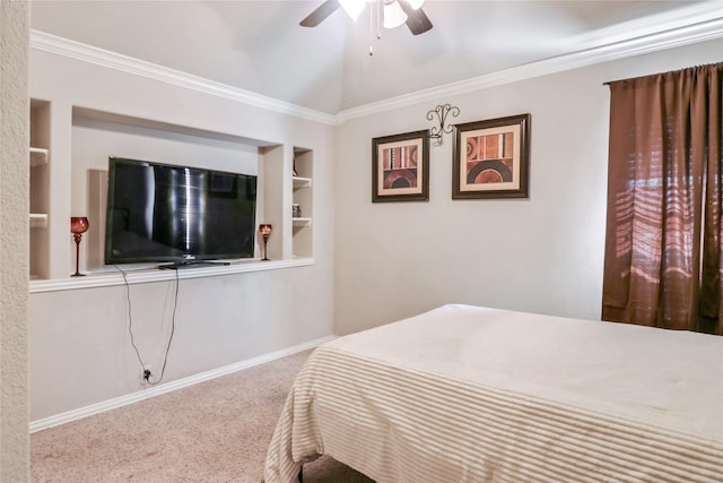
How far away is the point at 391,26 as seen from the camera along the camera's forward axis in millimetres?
2527

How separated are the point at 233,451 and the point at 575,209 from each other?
9.00 feet

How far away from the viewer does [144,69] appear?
295 cm

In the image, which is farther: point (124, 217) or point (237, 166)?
point (237, 166)

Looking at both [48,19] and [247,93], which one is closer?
[48,19]

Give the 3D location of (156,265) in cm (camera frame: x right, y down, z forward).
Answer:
(-165, 19, 333)

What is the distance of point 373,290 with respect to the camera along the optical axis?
13.8ft

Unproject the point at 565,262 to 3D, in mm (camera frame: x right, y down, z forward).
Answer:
(1503, 158, 3051)

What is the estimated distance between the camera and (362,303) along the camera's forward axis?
4.32 meters

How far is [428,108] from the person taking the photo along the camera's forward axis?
12.4 feet

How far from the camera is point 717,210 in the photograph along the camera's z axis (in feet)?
7.90

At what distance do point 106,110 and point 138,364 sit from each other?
5.90 feet

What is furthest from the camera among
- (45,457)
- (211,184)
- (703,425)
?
(211,184)

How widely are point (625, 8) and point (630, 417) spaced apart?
8.28 feet

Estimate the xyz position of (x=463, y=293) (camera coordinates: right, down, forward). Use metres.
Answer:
(0.89, 0.45, 3.59)

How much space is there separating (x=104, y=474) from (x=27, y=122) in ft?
7.16

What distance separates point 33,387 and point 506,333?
9.17ft

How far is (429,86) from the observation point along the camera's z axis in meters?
3.68

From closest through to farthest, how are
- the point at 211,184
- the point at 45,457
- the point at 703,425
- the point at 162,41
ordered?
the point at 703,425, the point at 45,457, the point at 162,41, the point at 211,184

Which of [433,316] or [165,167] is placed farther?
[165,167]

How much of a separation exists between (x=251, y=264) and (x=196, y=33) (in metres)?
1.87

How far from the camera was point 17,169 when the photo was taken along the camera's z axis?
0.57 metres

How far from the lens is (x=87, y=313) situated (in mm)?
2754
